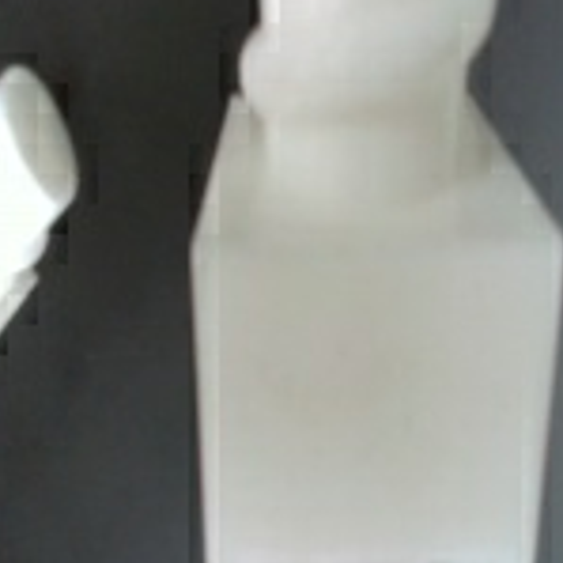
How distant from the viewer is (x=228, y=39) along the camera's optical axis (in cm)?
14.9

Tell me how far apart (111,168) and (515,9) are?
0.339 ft

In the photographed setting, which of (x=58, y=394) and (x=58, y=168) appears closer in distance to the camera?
(x=58, y=168)

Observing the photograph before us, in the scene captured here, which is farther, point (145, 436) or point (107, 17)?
point (145, 436)

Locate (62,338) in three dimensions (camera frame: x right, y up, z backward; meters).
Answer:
(-0.062, -0.009, -0.172)

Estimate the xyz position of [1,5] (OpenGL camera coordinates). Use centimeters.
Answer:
(-6.9, 3.9, -15.5)

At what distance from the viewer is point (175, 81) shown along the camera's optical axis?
15.3cm

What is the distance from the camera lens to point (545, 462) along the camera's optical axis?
0.529 ft

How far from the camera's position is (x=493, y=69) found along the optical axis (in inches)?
5.61

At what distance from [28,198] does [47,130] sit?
0.012 metres

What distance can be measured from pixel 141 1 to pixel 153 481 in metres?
0.077

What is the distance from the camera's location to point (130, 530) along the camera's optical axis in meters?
0.183

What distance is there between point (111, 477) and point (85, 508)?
1.1 centimetres

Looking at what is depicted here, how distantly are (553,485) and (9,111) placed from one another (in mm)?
149

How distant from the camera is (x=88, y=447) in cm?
17.8

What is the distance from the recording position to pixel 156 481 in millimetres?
178

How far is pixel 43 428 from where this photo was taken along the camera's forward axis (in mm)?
179

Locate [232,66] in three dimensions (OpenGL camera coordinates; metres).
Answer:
(-0.012, 0.030, -0.150)

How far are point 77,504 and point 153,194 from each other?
62mm

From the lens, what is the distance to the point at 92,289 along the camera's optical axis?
16.8cm

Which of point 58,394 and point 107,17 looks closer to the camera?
point 107,17
